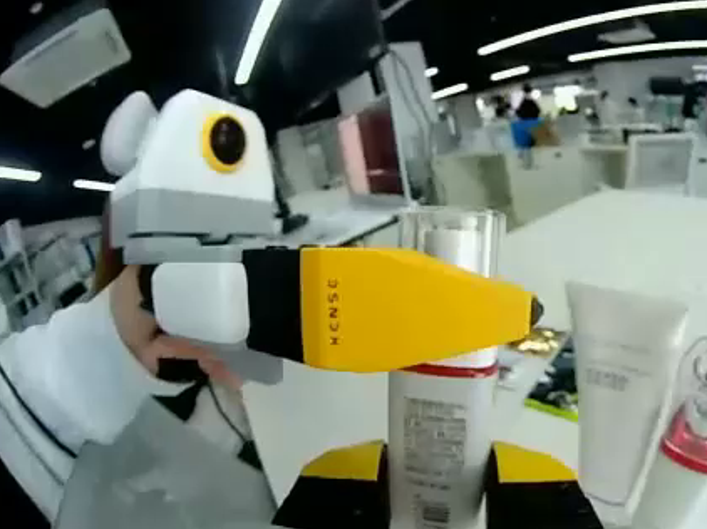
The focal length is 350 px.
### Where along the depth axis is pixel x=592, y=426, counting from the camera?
14.5 centimeters

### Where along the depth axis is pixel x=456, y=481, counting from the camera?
8.1 centimeters

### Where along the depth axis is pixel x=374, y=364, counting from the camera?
6.7 centimeters

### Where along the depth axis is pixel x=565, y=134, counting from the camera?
243.9 centimeters

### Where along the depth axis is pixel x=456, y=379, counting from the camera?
8.2 centimeters

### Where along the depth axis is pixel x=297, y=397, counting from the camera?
45.6 centimeters

